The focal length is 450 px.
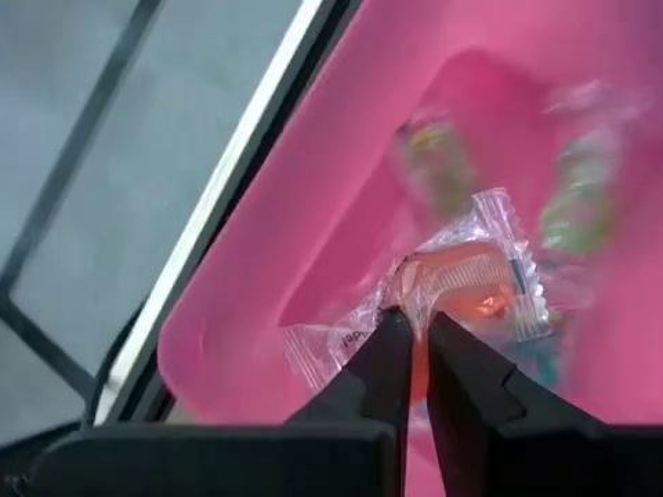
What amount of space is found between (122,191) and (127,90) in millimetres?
296

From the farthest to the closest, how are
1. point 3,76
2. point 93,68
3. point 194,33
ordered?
point 3,76 > point 93,68 > point 194,33

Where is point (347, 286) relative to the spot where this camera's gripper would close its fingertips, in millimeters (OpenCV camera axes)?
(-13, -3, 97)

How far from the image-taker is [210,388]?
0.171m

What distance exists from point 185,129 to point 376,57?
121.4cm

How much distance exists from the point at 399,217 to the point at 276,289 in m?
0.066

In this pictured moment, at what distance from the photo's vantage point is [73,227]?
1.392m

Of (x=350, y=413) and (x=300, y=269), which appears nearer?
(x=350, y=413)

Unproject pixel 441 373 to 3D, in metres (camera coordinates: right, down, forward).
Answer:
(0.020, 0.023, 0.081)

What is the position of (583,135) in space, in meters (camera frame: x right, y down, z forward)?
(0.099, -0.044, 0.166)

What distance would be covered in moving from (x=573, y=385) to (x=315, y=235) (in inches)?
5.00

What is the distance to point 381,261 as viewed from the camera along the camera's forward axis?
0.197 m

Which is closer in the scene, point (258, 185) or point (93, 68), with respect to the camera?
point (258, 185)

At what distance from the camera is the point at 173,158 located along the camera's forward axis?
1.281 m

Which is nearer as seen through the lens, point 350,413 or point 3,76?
point 350,413

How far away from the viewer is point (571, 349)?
6.74 inches

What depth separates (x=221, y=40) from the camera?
125.1cm

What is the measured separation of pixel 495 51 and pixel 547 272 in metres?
0.097

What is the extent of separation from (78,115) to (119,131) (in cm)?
17.4

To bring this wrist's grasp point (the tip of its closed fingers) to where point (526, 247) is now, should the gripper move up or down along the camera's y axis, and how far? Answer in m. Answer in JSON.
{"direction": "up", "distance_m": 0.020}

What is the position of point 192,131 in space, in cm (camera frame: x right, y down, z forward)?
(-37.5, -31.8, 126.5)

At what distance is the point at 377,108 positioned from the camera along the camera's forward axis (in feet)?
0.632

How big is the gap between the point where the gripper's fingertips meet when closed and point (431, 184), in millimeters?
90

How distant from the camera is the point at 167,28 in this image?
1321 mm

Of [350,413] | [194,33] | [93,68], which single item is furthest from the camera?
[93,68]

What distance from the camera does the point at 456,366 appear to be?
0.074 meters

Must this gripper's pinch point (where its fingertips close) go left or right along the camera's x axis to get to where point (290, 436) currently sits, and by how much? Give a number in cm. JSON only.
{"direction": "left", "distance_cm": 2.4}
